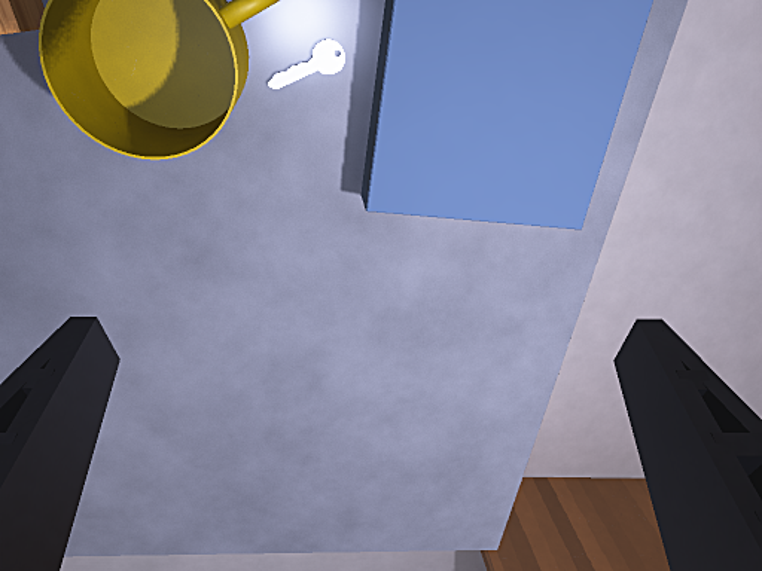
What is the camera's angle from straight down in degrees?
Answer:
28 degrees
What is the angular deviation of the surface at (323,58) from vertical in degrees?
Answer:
90 degrees
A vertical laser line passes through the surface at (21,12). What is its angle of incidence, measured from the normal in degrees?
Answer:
89 degrees
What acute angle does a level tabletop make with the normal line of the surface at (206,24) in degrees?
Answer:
90 degrees
